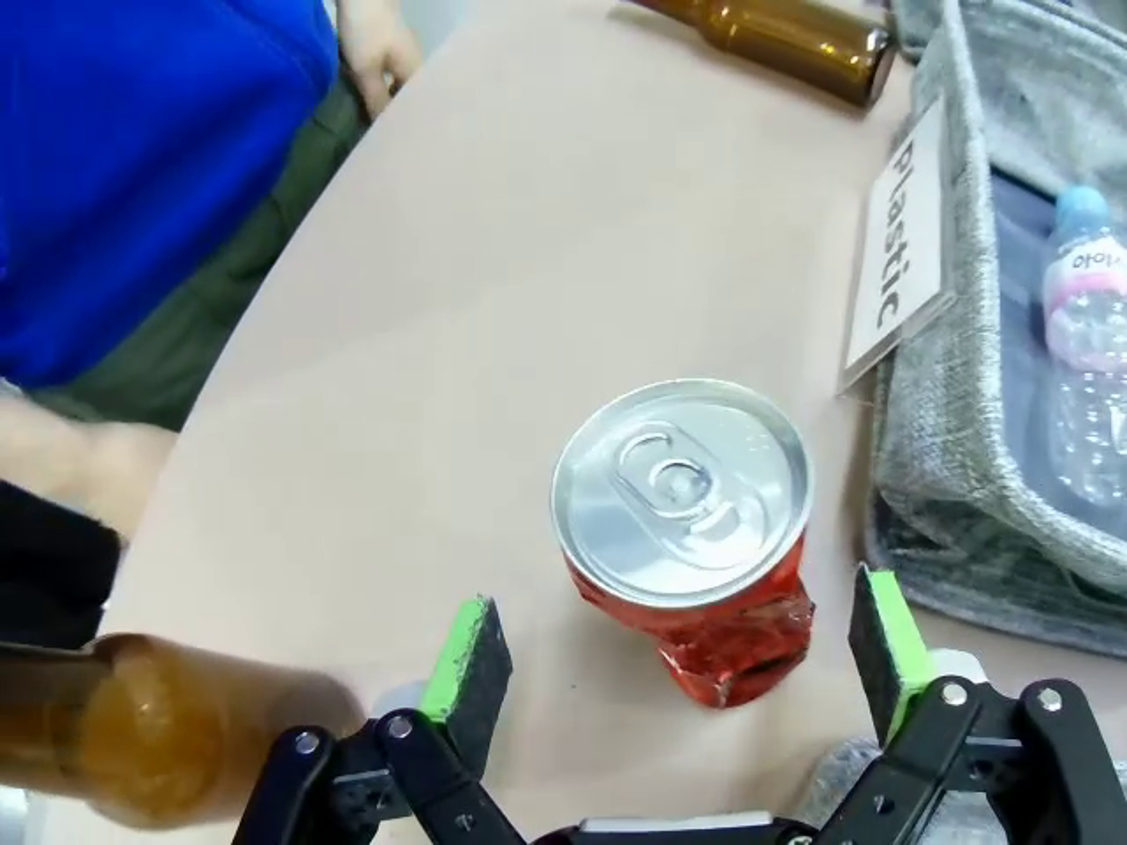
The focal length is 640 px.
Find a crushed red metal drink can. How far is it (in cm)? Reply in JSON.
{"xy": [682, 488], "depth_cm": 12.1}
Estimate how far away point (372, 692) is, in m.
0.23
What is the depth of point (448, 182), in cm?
33.3
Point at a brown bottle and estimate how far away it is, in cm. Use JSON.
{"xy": [154, 729], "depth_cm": 11.4}
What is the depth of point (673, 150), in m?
0.32
